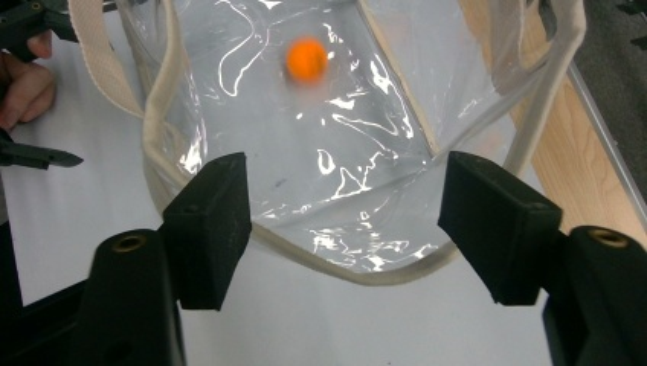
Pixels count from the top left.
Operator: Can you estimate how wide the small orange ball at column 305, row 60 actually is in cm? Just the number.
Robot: 4.1
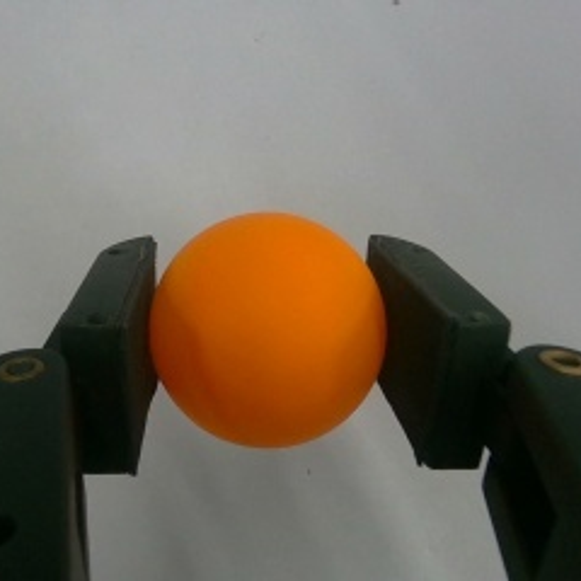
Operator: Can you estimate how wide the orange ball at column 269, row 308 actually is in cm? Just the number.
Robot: 4.1
